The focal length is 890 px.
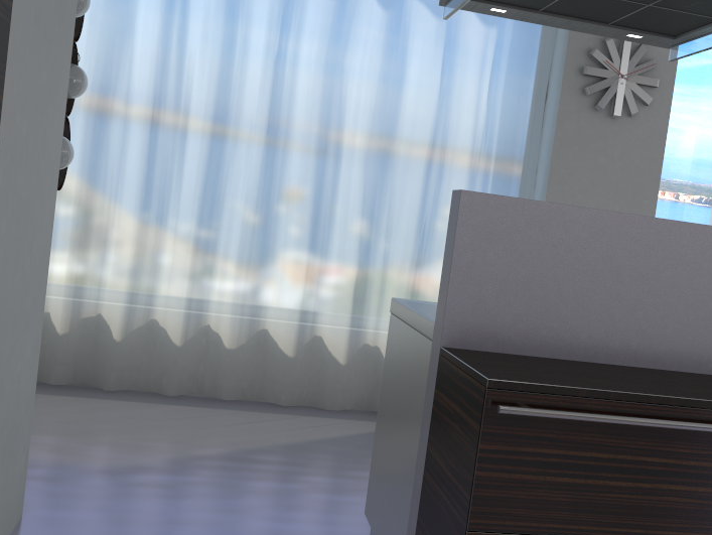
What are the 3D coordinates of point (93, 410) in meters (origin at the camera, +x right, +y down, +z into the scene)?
(-1.38, 0.75, 4.80)

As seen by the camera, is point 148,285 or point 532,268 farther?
point 148,285

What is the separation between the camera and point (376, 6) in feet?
17.5

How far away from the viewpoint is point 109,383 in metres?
5.24

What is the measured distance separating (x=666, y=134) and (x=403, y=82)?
171 cm

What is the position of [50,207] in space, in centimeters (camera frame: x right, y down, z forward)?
(-101, -20, 306)

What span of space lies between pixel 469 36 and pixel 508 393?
3.83 m

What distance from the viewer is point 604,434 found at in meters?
2.10

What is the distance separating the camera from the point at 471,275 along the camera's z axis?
8.24 feet

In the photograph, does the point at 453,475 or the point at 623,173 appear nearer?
the point at 453,475

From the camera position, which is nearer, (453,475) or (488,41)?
(453,475)

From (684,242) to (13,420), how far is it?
83.9 inches

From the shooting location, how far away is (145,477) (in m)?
3.78

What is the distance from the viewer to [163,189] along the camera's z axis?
5.26 metres

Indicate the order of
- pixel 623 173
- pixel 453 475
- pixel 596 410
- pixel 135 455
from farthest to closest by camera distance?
pixel 623 173 > pixel 135 455 > pixel 453 475 > pixel 596 410

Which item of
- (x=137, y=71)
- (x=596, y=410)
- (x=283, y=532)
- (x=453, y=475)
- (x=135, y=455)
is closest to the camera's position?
(x=596, y=410)

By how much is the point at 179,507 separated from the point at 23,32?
1.86 m

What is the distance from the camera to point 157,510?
340 centimetres

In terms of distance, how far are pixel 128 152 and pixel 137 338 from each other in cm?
107

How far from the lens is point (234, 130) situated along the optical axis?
17.4ft

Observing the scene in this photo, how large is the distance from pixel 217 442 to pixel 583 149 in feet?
9.37

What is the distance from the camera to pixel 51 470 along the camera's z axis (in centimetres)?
374

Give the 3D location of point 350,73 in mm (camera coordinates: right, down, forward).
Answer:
(-28, -1166, 5391)
